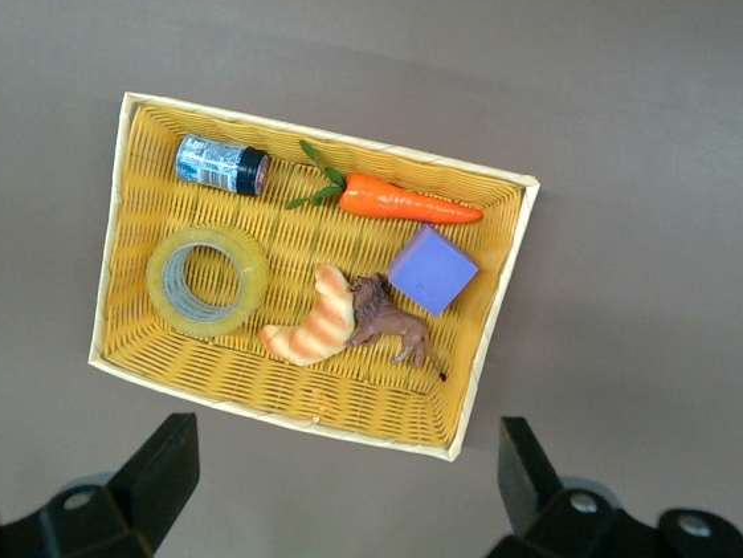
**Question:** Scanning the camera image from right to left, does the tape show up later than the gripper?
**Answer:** yes

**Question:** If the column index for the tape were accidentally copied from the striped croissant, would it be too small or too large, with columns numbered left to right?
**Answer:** too large

